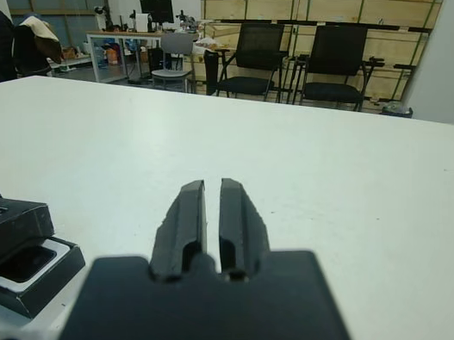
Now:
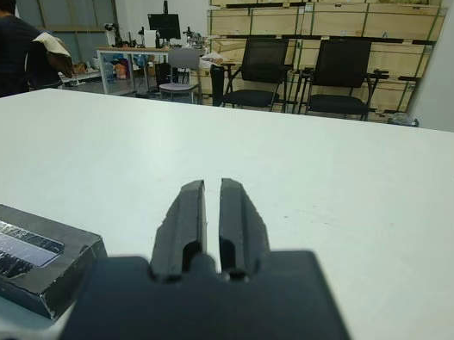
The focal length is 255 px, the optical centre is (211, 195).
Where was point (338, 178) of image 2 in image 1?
[330, 171]
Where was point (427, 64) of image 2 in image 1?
[423, 52]
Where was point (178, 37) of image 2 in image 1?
[171, 21]
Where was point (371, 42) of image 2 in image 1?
[367, 29]
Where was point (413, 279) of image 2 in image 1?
[400, 274]
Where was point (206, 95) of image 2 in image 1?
[200, 82]
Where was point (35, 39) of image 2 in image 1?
[22, 23]
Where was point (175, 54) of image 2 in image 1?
[168, 39]
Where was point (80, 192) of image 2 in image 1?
[68, 186]
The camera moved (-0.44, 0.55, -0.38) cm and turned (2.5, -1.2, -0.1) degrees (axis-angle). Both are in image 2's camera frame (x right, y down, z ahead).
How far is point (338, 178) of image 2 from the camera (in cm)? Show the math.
In image 1: (330, 171)
Lens distortion: small
With the camera's turn undone = (330, 171) rotated by (-2.5, 1.2, 0.1) degrees = (336, 182)
Disparity in y = 182 − 178 = 4 px, too small to triangulate
Depth ≈ 33.6 cm
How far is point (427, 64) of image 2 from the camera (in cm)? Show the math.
In image 1: (423, 52)
Lens distortion: too large to triangulate
Depth ≈ 242.8 cm
